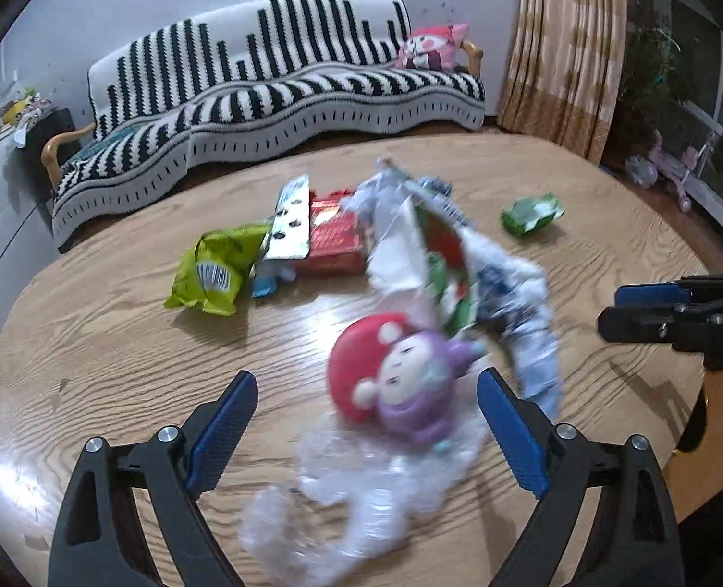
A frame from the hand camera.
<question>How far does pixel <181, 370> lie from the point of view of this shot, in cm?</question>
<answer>18.1 cm.</answer>
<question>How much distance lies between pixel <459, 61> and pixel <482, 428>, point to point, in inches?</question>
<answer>51.7 in.</answer>
